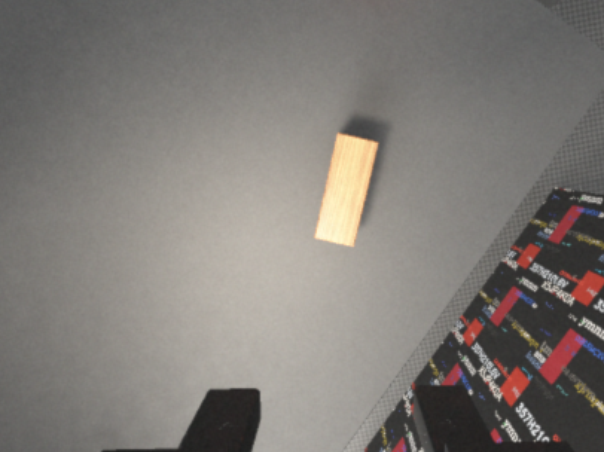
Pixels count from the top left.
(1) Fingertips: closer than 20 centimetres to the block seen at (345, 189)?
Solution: No.
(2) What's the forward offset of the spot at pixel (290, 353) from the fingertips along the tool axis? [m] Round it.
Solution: 0.32 metres.
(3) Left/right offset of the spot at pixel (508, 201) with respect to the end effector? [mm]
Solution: Right: 181 millimetres.
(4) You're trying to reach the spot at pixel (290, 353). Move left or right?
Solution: Left.
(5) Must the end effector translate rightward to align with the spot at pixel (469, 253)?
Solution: Yes.
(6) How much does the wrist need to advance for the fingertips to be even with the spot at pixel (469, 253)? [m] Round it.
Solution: 0.32 metres.
